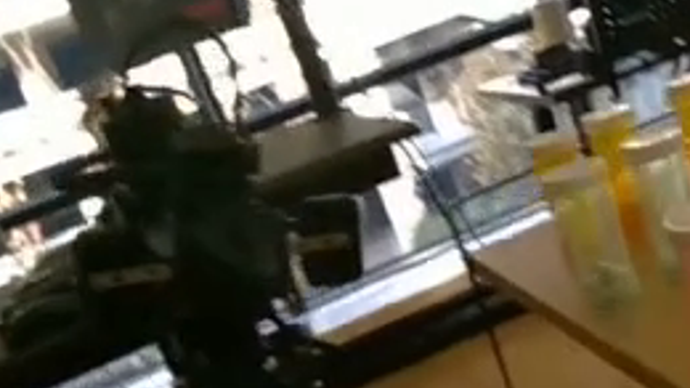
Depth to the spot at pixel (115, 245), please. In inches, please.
From where the picture was taken, the spot at pixel (115, 245) is about 21.9 in away.
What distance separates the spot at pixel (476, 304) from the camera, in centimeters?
From the viewpoint of this photo, the spot at pixel (476, 304) is 79.9 cm away.
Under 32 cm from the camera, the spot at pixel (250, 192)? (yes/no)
No
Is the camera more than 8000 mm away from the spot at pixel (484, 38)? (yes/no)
No
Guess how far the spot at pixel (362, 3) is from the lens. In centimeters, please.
The spot at pixel (362, 3) has a depth from the camera of 384.5 cm.
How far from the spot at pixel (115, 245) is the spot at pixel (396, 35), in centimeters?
Going straight from the spot at pixel (396, 35) to the spot at pixel (115, 245) covers 340.7 cm.
